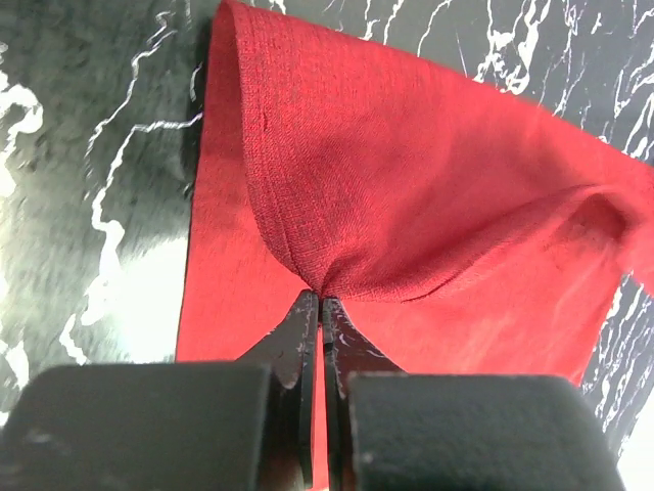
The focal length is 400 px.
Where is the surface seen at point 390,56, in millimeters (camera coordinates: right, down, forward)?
(37, -113, 233)

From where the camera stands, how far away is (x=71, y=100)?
0.172 meters

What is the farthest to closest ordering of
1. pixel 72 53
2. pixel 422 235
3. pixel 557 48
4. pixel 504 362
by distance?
1. pixel 504 362
2. pixel 557 48
3. pixel 422 235
4. pixel 72 53

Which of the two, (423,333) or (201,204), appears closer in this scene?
(201,204)

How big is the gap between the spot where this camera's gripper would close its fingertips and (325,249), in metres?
0.032

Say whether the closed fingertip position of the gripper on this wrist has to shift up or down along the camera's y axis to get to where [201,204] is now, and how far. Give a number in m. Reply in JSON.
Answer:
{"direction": "up", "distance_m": 0.043}

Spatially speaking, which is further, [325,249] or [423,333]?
[423,333]

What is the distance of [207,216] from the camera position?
214 mm

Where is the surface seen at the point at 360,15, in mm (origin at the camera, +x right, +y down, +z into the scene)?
(18, -133, 225)

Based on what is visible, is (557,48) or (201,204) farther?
(557,48)

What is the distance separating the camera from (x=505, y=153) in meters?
0.301

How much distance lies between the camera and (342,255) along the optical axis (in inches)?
7.21

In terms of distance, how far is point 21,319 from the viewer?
0.186 metres

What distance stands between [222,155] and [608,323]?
52.1 centimetres

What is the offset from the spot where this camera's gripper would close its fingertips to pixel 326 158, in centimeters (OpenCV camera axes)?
(0.1, -6.6, 5.6)

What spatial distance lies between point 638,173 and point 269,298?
1.279 feet

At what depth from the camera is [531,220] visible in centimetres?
31.1

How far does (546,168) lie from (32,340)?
368 mm

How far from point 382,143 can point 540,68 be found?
17.1cm

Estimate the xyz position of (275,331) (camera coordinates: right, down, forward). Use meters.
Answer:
(-0.014, 0.021, 0.101)

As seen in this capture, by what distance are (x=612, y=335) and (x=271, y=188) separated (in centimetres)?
53.8

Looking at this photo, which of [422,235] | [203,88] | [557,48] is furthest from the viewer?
[557,48]

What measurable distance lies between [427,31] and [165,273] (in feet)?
0.708

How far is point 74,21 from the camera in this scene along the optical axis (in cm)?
16.5

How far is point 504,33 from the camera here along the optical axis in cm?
28.0

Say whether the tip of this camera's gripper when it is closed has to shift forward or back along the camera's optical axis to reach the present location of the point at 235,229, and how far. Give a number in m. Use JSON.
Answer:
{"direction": "forward", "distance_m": 0.074}

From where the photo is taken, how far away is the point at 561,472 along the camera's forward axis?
0.030m
